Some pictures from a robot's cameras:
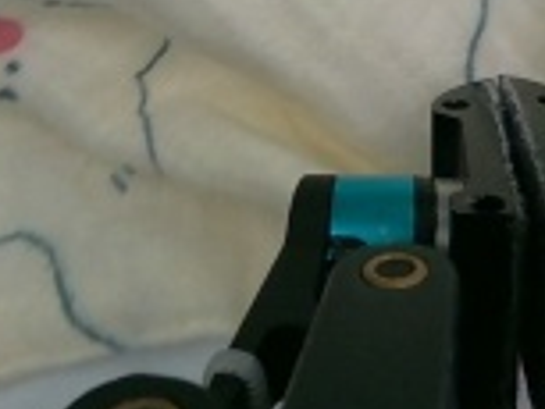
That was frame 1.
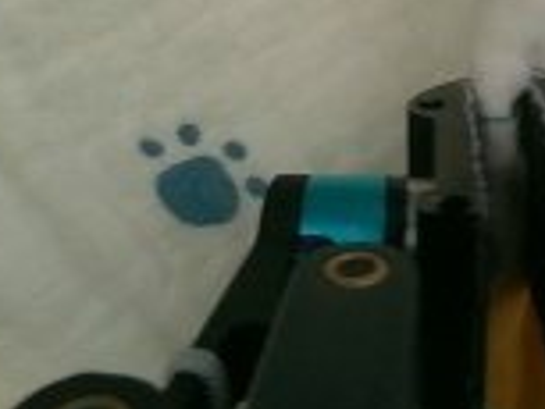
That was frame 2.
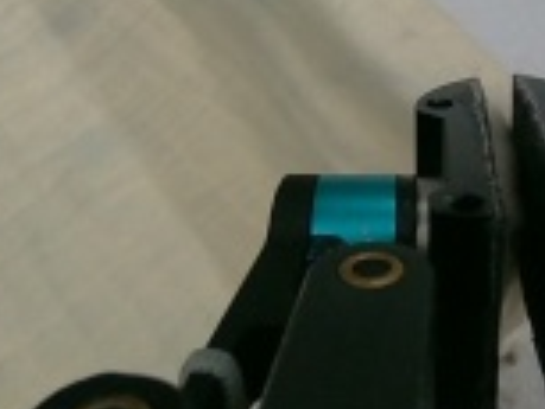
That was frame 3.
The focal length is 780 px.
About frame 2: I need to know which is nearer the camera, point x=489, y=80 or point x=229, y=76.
Point x=489, y=80.
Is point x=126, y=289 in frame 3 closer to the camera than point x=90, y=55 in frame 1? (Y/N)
N.
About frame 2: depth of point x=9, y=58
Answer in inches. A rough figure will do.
5 in.
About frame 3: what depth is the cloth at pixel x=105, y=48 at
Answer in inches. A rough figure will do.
8 in.
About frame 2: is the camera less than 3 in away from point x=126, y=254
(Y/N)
N.
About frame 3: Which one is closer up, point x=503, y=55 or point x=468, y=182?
Point x=468, y=182.
